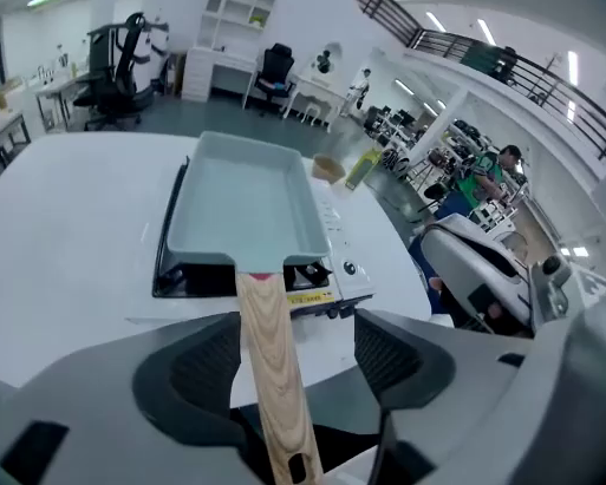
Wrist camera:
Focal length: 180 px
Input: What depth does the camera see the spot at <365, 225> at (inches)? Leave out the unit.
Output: 19.9
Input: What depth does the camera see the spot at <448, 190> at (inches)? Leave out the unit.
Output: 64.3
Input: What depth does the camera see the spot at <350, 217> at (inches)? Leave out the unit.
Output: 19.4
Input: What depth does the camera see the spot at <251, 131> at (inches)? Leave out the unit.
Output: 79.4
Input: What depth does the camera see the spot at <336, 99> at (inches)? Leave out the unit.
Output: 100.7
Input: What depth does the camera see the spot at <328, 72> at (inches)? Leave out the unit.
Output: 91.4
